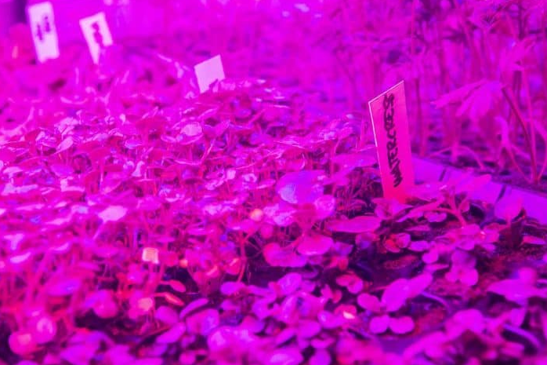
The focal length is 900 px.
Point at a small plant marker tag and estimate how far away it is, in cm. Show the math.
Pixel: (393, 142)
Endpoints: (388, 90), (399, 200)
Size in pixels = sqrt((399 - 388)^2 + (200 - 90)^2) = 111 px
Physical size ≈ 6.8 cm
Depth = focal length * physical size / size in pixels = 900 * 6.8 / 111 = 55.1 cm
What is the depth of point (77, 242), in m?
0.513
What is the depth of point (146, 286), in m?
0.498
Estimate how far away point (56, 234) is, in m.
0.507
